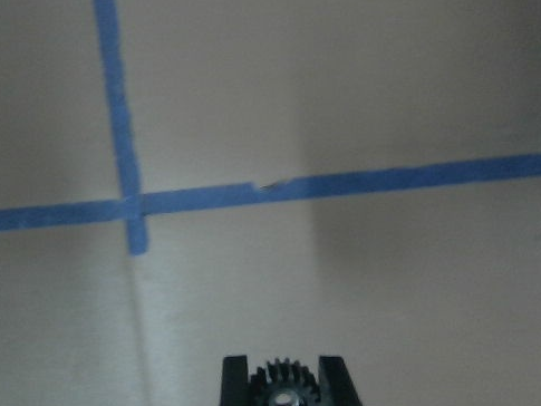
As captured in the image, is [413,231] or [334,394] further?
[413,231]

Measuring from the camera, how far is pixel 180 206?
0.229 m

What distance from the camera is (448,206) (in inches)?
8.95

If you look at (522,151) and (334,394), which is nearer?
(334,394)

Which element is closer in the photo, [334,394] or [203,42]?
[334,394]

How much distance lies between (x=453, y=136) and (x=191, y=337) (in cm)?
14.5

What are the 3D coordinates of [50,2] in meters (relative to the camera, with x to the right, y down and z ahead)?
(-0.096, -0.087, 0.222)

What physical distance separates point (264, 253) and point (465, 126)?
101 millimetres

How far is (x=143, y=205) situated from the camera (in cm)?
22.9

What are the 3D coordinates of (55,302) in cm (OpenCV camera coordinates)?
(-9.9, 4.6, 23.4)

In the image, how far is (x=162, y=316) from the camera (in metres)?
0.234

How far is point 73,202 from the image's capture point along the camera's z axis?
0.230 meters

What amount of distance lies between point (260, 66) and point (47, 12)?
0.096 metres

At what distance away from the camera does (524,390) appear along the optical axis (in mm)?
234

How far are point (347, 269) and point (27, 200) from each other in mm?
147

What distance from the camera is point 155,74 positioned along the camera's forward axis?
224 mm

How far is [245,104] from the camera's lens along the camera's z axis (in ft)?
0.736

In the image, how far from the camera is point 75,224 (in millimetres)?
231

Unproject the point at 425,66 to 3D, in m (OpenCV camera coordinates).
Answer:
(0.065, -0.058, 0.222)

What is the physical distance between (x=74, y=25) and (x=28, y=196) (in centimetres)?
7.9

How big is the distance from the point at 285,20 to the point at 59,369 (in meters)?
0.188
